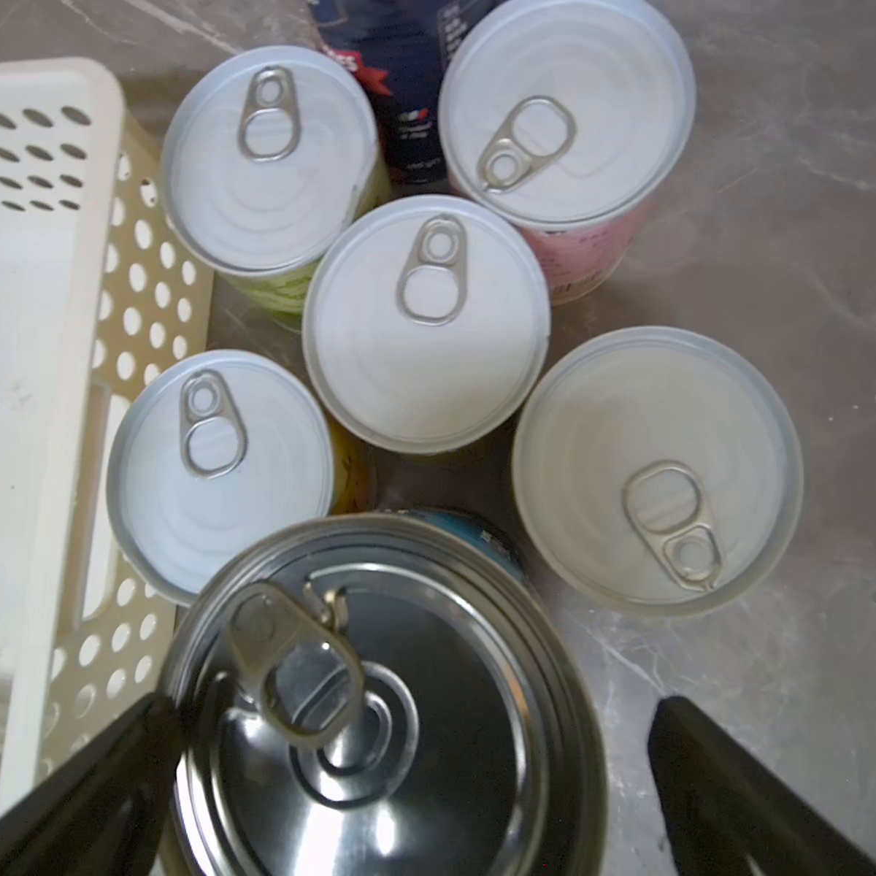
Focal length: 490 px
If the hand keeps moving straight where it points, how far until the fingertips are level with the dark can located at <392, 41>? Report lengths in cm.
12.6 centimeters.
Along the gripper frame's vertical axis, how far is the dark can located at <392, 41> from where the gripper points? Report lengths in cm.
Up: 12.3 centimeters.
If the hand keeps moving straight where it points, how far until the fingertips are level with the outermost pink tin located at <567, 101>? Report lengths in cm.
11.7 centimeters.
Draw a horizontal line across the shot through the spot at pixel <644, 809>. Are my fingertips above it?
Yes.
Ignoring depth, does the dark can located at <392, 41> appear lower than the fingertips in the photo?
No.
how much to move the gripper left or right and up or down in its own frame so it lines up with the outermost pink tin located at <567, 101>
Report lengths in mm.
Right: 48 millimeters, up: 107 millimeters.
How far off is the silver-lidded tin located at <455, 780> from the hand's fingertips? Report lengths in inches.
0.5 inches.
